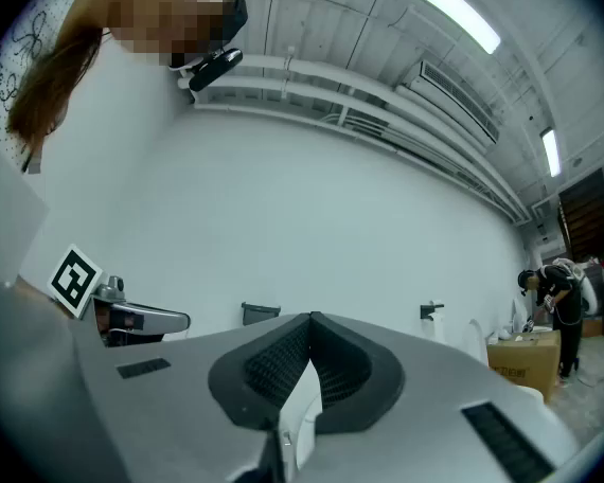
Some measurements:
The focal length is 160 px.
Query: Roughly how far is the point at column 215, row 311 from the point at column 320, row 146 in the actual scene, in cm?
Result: 133.9
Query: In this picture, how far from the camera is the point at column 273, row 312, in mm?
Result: 674
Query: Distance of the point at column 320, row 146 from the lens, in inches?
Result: 46.0
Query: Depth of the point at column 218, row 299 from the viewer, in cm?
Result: 73.9
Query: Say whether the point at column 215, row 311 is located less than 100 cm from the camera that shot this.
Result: yes
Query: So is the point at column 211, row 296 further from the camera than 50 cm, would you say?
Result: yes
